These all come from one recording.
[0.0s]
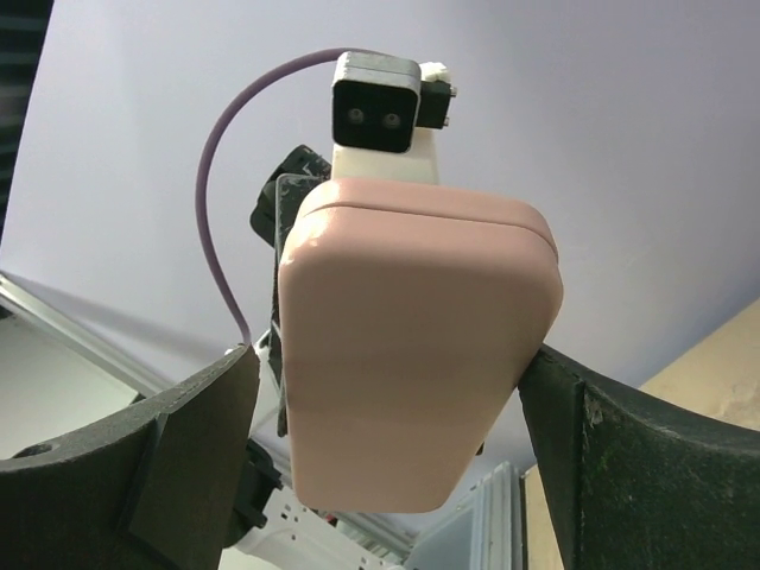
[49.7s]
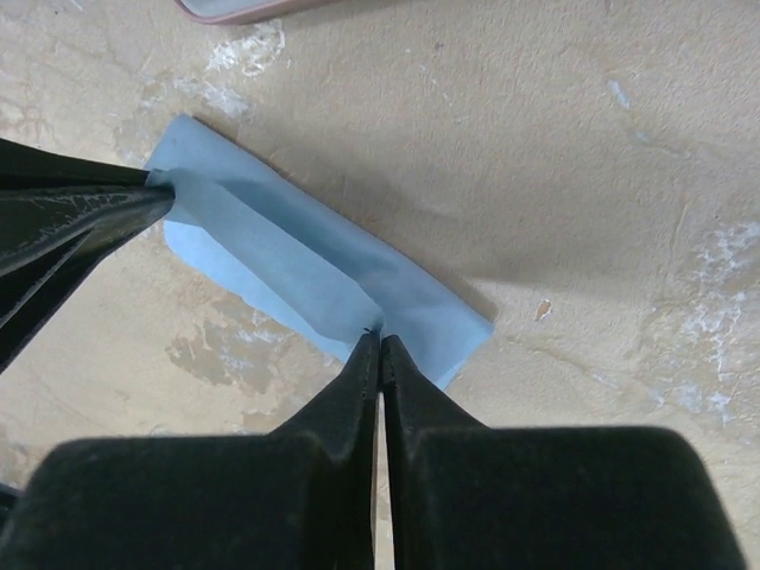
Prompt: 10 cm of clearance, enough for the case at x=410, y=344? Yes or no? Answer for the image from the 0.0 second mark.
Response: yes

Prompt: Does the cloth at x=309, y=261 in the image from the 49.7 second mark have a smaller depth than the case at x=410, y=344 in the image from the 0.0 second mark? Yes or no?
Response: no

